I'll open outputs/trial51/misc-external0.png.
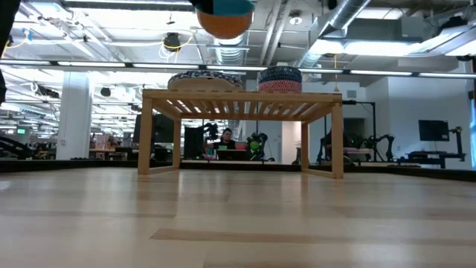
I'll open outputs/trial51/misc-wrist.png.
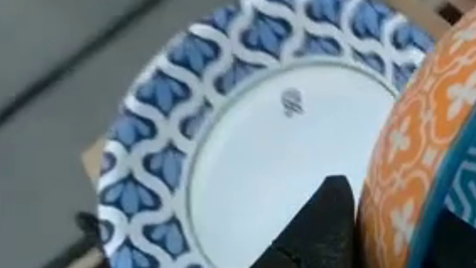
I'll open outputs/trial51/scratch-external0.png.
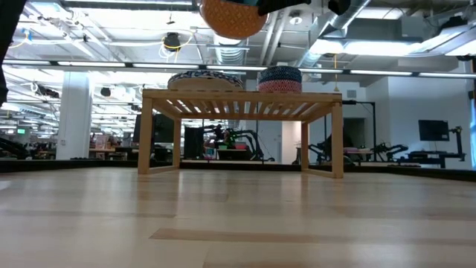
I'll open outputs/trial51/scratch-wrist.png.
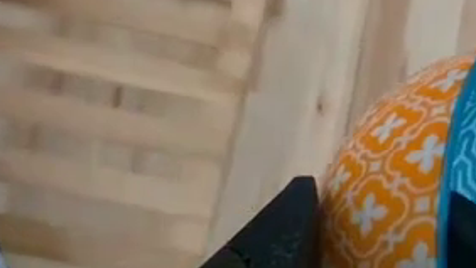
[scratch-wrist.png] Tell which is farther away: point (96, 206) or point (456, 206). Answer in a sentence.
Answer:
Of point (96, 206) and point (456, 206), the camera is farther from point (96, 206).
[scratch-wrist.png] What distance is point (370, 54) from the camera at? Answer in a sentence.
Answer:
From where the picture was taken, point (370, 54) is about 44.7 centimetres away.
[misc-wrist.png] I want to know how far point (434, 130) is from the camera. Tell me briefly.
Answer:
Point (434, 130) sits 7.6 centimetres from the camera.
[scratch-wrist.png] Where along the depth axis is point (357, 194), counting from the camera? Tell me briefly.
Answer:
The image puts point (357, 194) at a depth of 9.1 centimetres.
